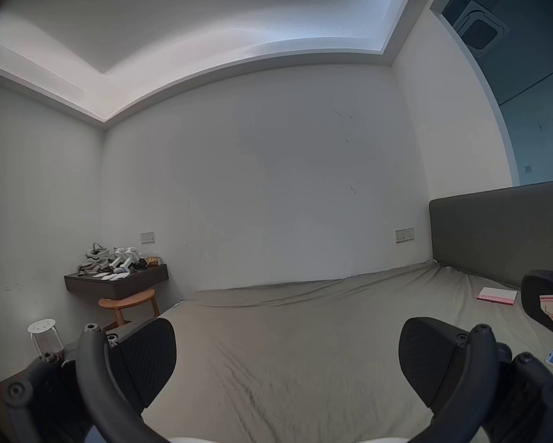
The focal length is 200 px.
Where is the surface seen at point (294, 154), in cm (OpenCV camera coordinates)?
(13.1, -50.5, 144.7)

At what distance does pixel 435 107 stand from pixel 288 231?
58.71 inches

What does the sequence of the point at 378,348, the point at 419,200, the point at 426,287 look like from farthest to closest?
the point at 419,200 → the point at 426,287 → the point at 378,348

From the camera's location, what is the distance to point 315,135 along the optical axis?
4.685ft

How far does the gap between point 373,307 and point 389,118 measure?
4.846 ft

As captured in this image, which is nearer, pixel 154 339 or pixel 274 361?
pixel 154 339

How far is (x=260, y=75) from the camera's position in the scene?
4.843 ft

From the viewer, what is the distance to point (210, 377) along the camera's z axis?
0.51 m

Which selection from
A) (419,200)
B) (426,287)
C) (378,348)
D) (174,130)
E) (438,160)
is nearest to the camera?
(378,348)

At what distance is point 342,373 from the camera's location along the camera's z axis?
0.47 metres

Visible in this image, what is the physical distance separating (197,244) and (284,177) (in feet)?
2.85

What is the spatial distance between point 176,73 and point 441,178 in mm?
2559

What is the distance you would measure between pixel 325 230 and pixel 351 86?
4.184ft

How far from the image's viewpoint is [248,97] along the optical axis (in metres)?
1.49

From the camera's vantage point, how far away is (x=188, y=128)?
5.079ft

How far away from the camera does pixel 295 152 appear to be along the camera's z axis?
4.742 feet

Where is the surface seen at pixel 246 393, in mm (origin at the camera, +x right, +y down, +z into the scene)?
(-98, 505, 437)

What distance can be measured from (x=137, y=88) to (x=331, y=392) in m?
2.79

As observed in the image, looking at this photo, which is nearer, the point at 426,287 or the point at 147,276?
the point at 426,287

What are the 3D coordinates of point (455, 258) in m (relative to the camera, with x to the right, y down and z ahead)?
(1.231, 0.255, 0.980)

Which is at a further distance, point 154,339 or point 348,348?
point 348,348

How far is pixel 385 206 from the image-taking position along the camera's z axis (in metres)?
1.37

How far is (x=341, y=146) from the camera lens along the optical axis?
4.614 ft
